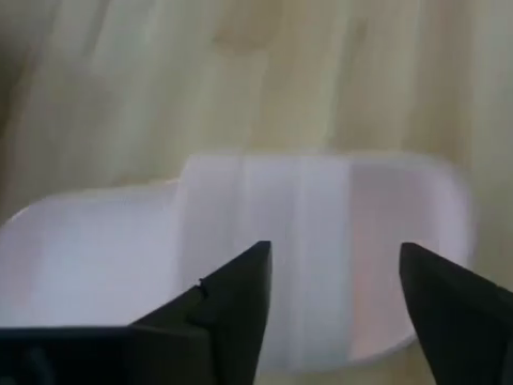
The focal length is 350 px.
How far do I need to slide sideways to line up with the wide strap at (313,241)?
0.007 m to the left
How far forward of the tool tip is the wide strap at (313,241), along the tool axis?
0.031 m
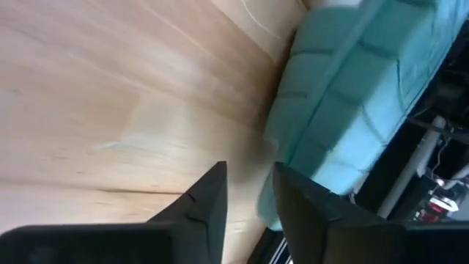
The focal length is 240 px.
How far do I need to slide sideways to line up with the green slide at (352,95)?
0.041 m to the right
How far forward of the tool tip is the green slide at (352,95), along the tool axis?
0.007 m
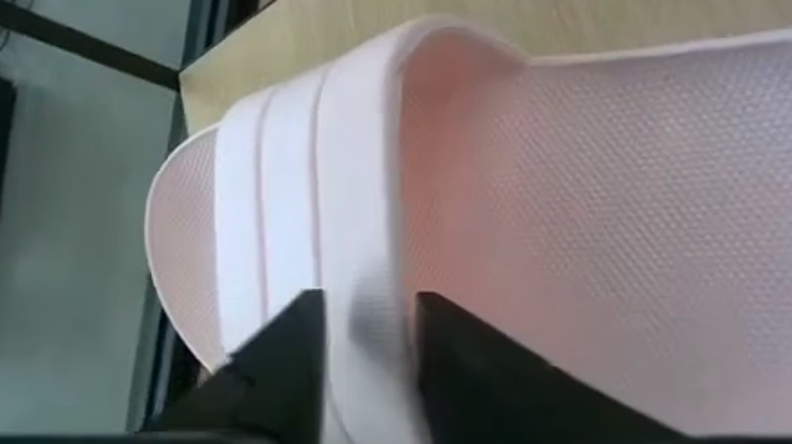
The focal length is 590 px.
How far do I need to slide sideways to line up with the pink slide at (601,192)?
0.048 m to the right
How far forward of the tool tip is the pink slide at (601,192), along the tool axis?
0.018 m
